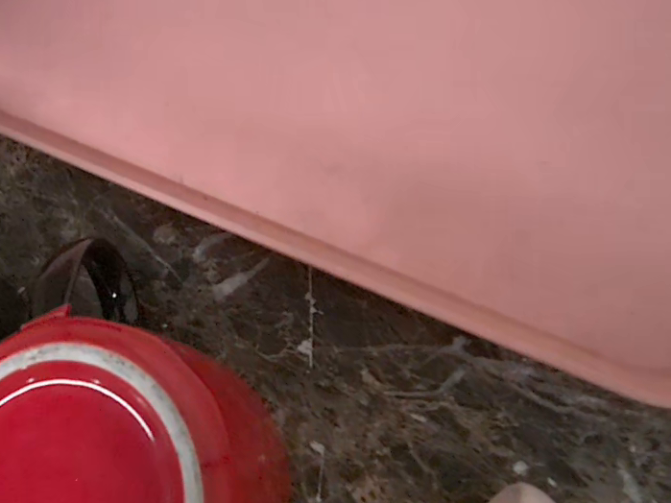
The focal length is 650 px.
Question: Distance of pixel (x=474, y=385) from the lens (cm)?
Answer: It's about 22.1 cm away.

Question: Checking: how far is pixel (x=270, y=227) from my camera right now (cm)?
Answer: Approximately 23.1 cm.

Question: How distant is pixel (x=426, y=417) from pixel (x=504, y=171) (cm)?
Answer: Around 8.0 cm.

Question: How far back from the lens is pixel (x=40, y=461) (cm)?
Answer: It's about 13.6 cm away.

